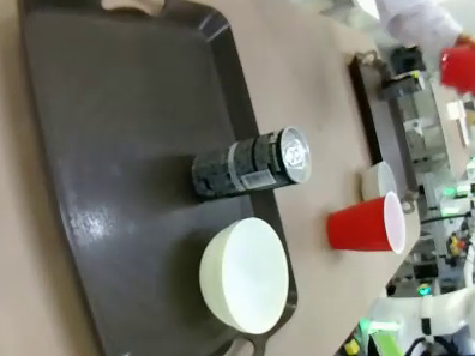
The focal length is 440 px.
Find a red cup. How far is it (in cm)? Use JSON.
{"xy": [372, 224], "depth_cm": 63.3}
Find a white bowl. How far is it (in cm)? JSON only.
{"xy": [245, 266], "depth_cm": 40.6}
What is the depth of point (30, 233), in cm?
29.5
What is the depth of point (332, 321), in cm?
66.0
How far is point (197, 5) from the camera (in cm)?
46.4
